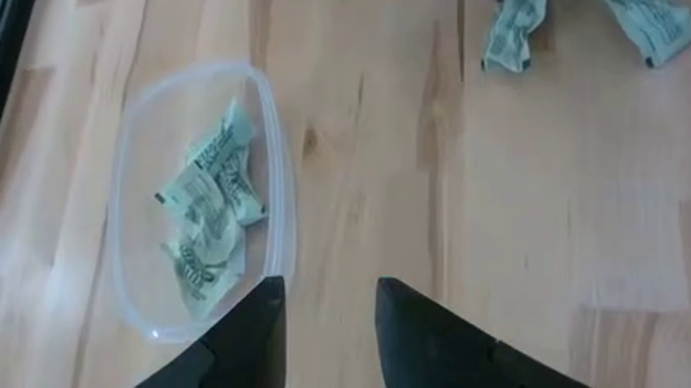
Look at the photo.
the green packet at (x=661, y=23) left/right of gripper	Right.
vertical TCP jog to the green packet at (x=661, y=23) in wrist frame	0.060 metres up.
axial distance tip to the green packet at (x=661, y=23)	0.139 metres.
